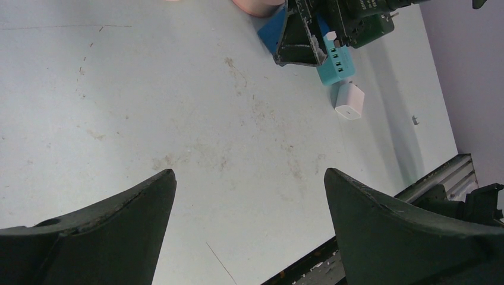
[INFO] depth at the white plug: 395 mm.
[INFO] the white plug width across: 43 mm.
